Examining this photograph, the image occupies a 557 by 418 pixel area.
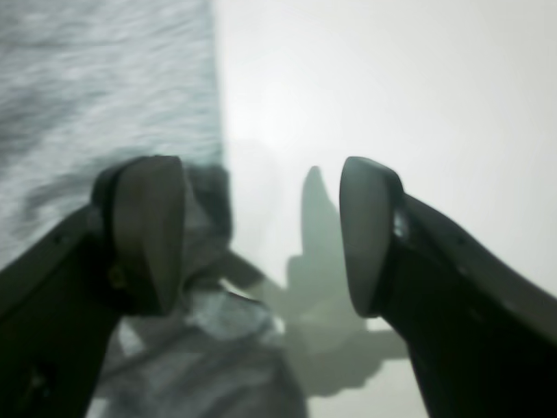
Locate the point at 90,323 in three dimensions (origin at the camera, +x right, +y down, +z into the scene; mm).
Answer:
(-39, 24, 79)

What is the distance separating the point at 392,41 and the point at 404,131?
0.109 ft

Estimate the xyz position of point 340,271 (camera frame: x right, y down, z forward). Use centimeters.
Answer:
(2.3, 2.3, 14.2)

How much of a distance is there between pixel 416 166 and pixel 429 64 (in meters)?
0.039

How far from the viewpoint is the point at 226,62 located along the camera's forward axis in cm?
12.7

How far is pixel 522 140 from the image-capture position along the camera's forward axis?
0.151 meters

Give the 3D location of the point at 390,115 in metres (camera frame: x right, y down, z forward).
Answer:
(0.042, -0.035, 0.139)

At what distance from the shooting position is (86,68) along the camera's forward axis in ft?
0.408

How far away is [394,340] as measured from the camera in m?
0.149

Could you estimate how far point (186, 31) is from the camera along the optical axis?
0.407 ft

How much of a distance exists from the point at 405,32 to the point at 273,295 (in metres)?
0.109

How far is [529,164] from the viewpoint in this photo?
15.3 cm

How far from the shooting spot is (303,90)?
0.434 feet

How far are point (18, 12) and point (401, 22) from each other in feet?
0.427

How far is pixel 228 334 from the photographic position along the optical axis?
12.6 cm

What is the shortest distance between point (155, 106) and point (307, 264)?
0.077 meters

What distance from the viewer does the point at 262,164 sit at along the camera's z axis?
132 millimetres

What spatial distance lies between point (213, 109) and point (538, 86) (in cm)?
13.0
